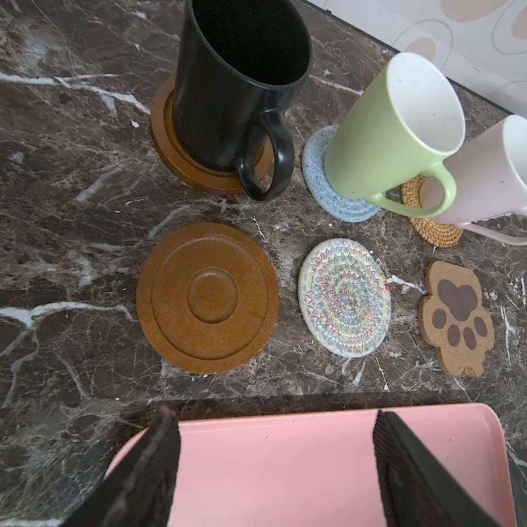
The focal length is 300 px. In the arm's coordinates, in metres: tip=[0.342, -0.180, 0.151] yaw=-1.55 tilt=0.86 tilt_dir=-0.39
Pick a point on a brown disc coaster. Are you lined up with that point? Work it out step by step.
Brown disc coaster: pixel (442, 235)
Going straight down, the gripper lands at: (196, 391)
Error right in the image ≈ 0.283 m
Error up in the image ≈ 0.156 m
Image right, in the arm's axes = (cos(yaw), sin(yaw)) = (cos(-1.55), sin(-1.55)) = (0.021, -1.000)
Image up, in the arm's axes = (-sin(yaw), cos(yaw)) = (1.000, 0.021)
Move = error right · image right + error up · image up = 0.283 · (0.021, -1.000) + 0.156 · (1.000, 0.021) = (0.162, -0.280) m
New position = tip + move = (0.342, -0.180) + (0.162, -0.280) = (0.504, -0.460) m
Length of the move = √(0.162² + (-0.280)²) = 0.323 m
Lined up (within 0.02 m)? 0.323 ≥ 0.02, so no
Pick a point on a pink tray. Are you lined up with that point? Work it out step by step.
Pink tray: pixel (284, 471)
Going straight down, the gripper lands at: (196, 391)
Error right in the image ≈ 0.071 m
Error up in the image ≈ -0.056 m
Image right, in the arm's axes = (cos(yaw), sin(yaw)) = (cos(-1.55), sin(-1.55)) = (0.021, -1.000)
Image up, in the arm's axes = (-sin(yaw), cos(yaw)) = (1.000, 0.021)
Move = error right · image right + error up · image up = 0.071 · (0.021, -1.000) + (-0.056) · (1.000, 0.021) = (-0.055, -0.072) m
New position = tip + move = (0.342, -0.180) + (-0.055, -0.072) = (0.287, -0.252) m
Length of the move = √((-0.055)² + (-0.072)²) = 0.091 m
Lined up (within 0.02 m)? 0.091 ≥ 0.02, so no
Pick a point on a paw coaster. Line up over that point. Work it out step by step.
Paw coaster: pixel (454, 319)
Going straight down, the gripper lands at: (196, 391)
Error right in the image ≈ 0.282 m
Error up in the image ≈ 0.060 m
Image right, in the arm's axes = (cos(yaw), sin(yaw)) = (cos(-1.55), sin(-1.55)) = (0.021, -1.000)
Image up, in the arm's axes = (-sin(yaw), cos(yaw)) = (1.000, 0.021)
Move = error right · image right + error up · image up = 0.282 · (0.021, -1.000) + 0.060 · (1.000, 0.021) = (0.066, -0.281) m
New position = tip + move = (0.342, -0.180) + (0.066, -0.281) = (0.408, -0.461) m
Length of the move = √(0.066² + (-0.281)²) = 0.289 m
Already lined up (within 0.02 m)? 0.289 ≥ 0.02, so no
